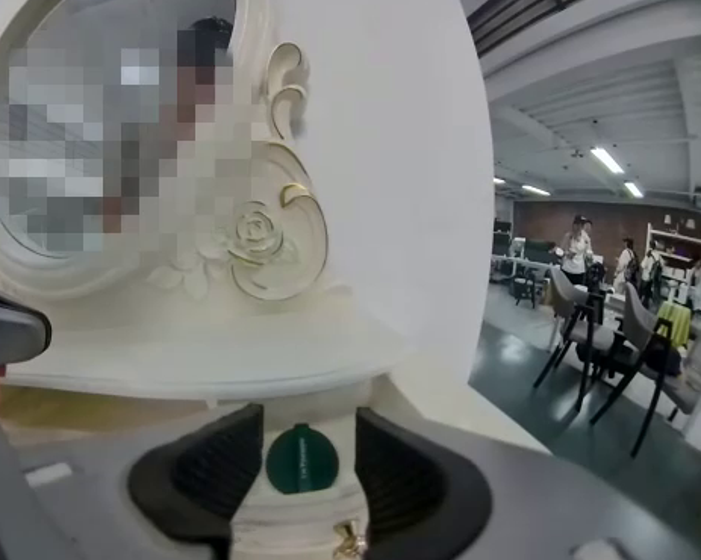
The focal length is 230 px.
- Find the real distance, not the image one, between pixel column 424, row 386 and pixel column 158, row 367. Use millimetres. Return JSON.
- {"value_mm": 223}
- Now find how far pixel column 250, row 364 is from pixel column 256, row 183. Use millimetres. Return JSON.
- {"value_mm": 184}
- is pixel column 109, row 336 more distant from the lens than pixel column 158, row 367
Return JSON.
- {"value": true}
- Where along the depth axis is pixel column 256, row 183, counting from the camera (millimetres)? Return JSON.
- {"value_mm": 223}
